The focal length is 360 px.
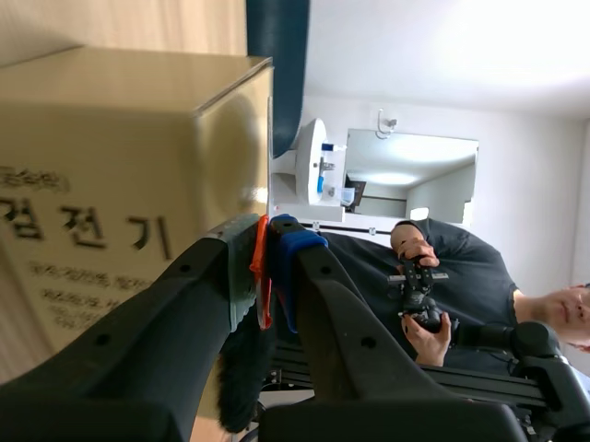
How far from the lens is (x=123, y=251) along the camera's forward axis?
14.5 cm

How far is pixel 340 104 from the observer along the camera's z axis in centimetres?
258.5

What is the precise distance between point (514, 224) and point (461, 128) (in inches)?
29.41

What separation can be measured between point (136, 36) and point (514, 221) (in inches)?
105.82

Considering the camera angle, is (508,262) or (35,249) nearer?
(35,249)

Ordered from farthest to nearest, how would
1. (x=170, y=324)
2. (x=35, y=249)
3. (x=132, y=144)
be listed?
(x=35, y=249) → (x=132, y=144) → (x=170, y=324)

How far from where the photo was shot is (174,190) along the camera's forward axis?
125 millimetres

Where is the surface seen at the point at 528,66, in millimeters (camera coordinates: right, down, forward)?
(1197, -799, 1867)

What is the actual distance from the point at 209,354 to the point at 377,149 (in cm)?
267.7

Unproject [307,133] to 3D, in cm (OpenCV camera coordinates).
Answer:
(4.4, -53.1, 226.0)

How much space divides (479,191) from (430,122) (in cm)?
58.3

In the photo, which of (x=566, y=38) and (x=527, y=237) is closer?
(x=566, y=38)

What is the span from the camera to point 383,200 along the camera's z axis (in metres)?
2.825

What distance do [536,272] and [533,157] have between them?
77.2 centimetres

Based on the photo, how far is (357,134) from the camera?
257.8cm

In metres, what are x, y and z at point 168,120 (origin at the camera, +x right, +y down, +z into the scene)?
(-0.041, -0.031, 0.112)

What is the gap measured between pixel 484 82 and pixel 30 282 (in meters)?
2.423

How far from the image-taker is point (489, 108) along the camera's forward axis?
95.33 inches

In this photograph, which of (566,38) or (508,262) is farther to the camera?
(508,262)

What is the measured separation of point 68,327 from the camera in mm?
181

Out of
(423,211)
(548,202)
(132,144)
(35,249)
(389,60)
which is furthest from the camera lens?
(423,211)

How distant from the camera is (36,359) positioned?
18.6 cm

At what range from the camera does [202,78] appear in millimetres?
145
